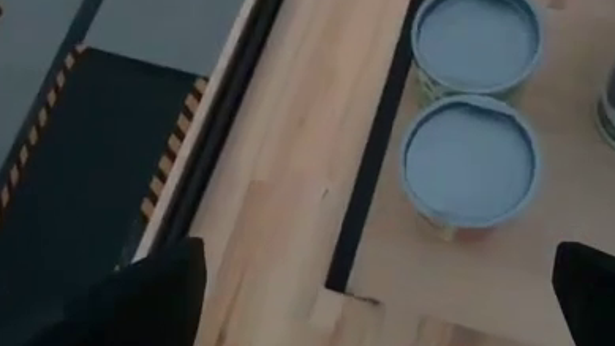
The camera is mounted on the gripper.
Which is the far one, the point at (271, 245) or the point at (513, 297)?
the point at (271, 245)
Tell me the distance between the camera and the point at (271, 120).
49.0 cm
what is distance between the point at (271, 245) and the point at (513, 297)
23.9 cm
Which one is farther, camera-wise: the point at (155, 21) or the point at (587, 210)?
the point at (155, 21)
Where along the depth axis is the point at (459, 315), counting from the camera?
26.6 cm
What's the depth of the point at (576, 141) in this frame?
27.7 cm
